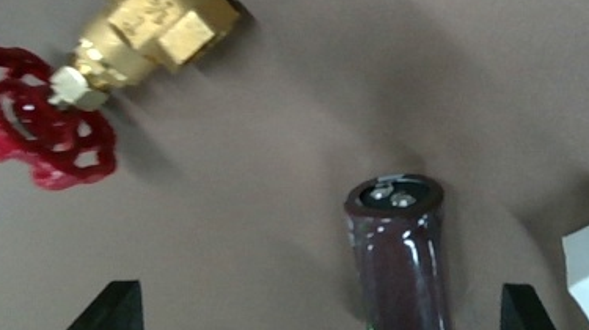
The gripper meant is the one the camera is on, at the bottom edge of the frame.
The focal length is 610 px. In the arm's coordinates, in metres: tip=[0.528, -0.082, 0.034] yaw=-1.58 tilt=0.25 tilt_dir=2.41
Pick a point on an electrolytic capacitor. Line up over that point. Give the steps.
Electrolytic capacitor: at (402, 286)
Spot straight below the gripper: (350, 236)
Offset right in the picture ≈ 0.021 m
Offset up in the picture ≈ 0.000 m
Picture right, in the arm's axes = (cos(yaw), sin(yaw)) = (cos(-1.58), sin(-1.58)) = (-0.009, -1.000)
Picture up, in the arm's axes = (-sin(yaw), cos(yaw)) = (1.000, -0.009)
Move = offset right × picture right + offset up × picture up = 0.021 × (-0.009, -1.000) + 0.000 × (1.000, -0.009) = (0.000, -0.021) m
Target = tip + move = (0.528, -0.082) + (0.000, -0.021) = (0.528, -0.103) m
Distance to move = √(0.000² + (-0.021)²) = 0.021 m
Lined up to begin with (within 0.02 m)? 0.021 ≥ 0.02, so no
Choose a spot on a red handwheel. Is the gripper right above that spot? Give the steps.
Red handwheel: at (47, 128)
Spot straight below the gripper: (350, 236)
Offset right in the picture ≈ -0.081 m
Offset up in the picture ≈ 0.047 m
Picture right, in the arm's axes = (cos(yaw), sin(yaw)) = (cos(-1.58), sin(-1.58)) = (-0.009, -1.000)
Picture up, in the arm's axes = (-sin(yaw), cos(yaw)) = (1.000, -0.009)
Move = offset right × picture right + offset up × picture up = -0.081 × (-0.009, -1.000) + 0.047 × (1.000, -0.009) = (0.048, 0.081) m
Target = tip + move = (0.528, -0.082) + (0.048, 0.081) = (0.576, -0.001) m
Distance to move = √(0.048² + 0.081²) = 0.094 m
Lined up (within 0.02 m)? 0.094 ≥ 0.02, so no
